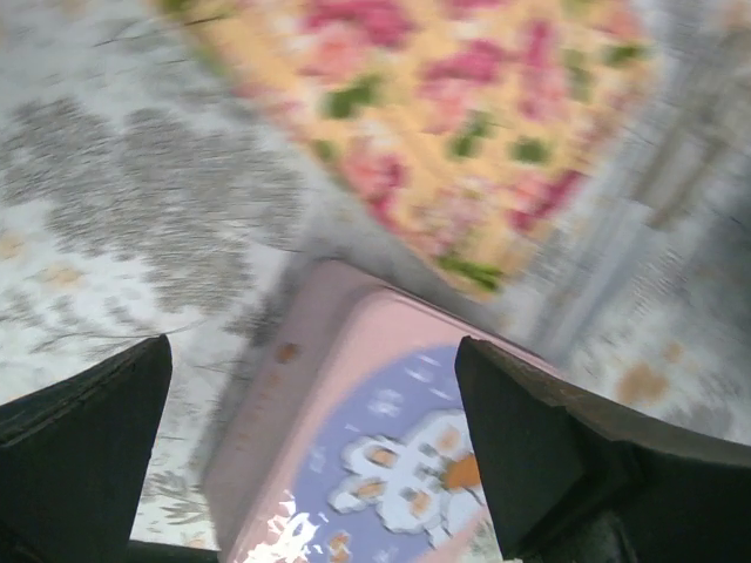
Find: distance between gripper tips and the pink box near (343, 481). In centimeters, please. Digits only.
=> 16.6
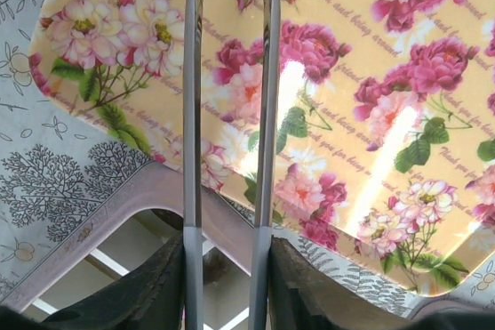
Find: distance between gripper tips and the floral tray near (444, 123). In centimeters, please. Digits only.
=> 15.5
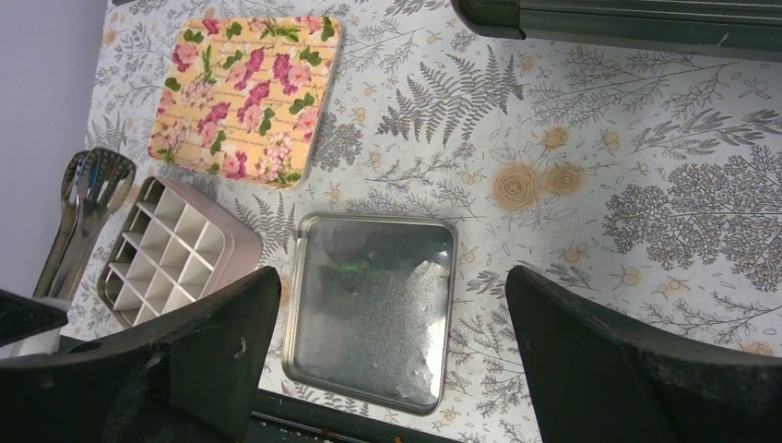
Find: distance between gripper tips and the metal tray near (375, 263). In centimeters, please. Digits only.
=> 27.1
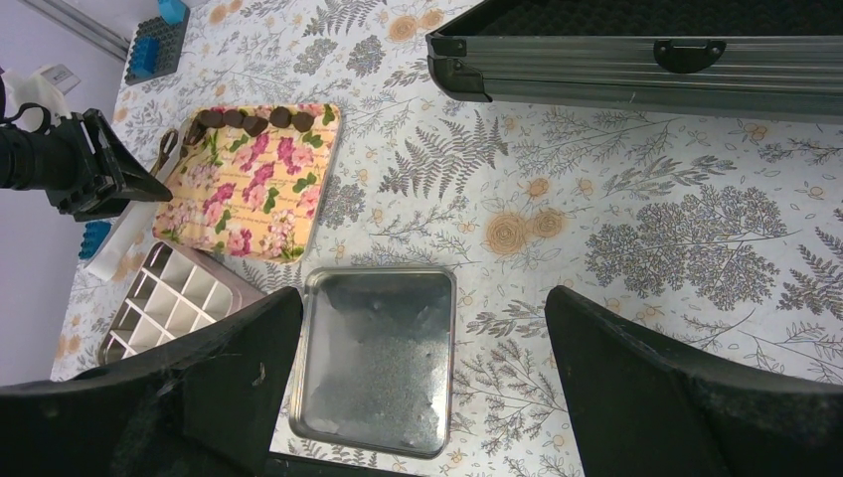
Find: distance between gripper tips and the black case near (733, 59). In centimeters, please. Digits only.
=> 21.5
